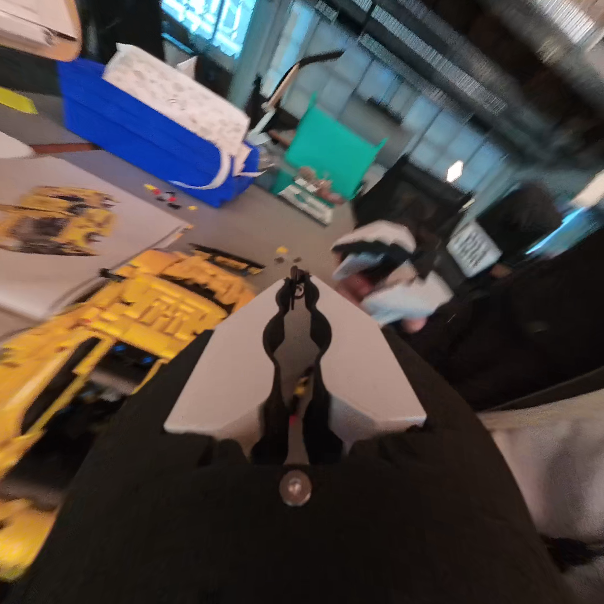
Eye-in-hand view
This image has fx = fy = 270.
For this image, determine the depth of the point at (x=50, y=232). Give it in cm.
Roughly 25.7 cm from the viewpoint.

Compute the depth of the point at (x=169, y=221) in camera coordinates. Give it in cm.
Looks like 38.7 cm.

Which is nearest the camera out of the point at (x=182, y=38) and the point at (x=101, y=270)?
The point at (x=101, y=270) is nearer the lens.

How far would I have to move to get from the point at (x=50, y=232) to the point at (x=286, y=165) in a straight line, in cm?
Straight line: 115.3 cm.

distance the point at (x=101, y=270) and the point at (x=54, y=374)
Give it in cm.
Best guess: 10.3 cm.

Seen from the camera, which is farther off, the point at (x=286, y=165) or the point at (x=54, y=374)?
Looks like the point at (x=286, y=165).

